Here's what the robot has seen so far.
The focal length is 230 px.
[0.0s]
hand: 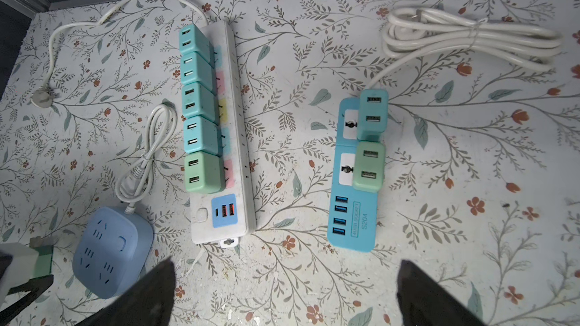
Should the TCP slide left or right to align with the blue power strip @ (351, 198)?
Right, that's it.

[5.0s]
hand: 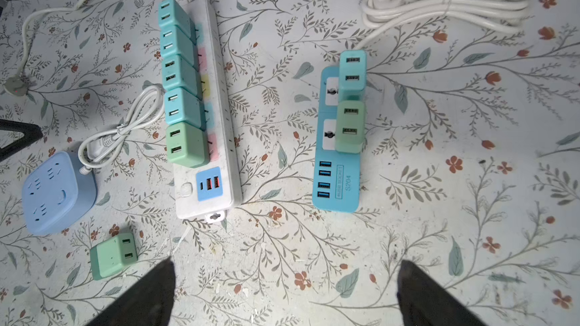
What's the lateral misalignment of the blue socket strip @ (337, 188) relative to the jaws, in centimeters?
Something like 5.7 cm right.

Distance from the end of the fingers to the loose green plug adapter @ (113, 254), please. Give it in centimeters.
I'd put it at 32.1 cm.

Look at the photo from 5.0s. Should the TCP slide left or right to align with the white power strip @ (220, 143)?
Left, no doubt.

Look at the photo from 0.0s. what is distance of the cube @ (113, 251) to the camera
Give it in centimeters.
That's 31.1 cm.

